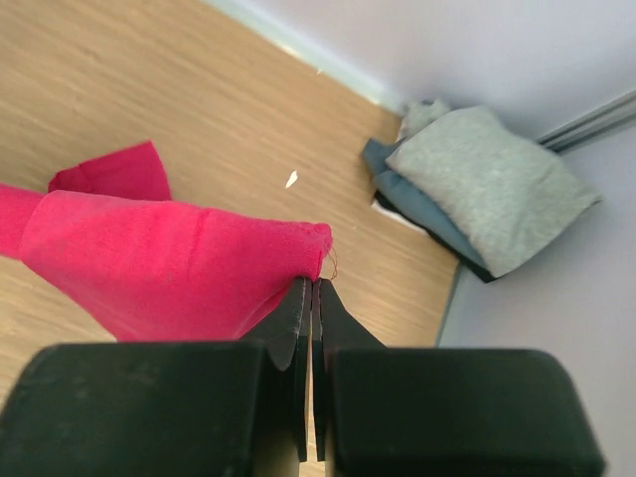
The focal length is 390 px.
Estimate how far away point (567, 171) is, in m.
0.484
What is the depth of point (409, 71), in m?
0.599
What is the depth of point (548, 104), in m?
0.561
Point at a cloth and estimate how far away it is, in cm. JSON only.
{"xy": [509, 193], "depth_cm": 48.6}
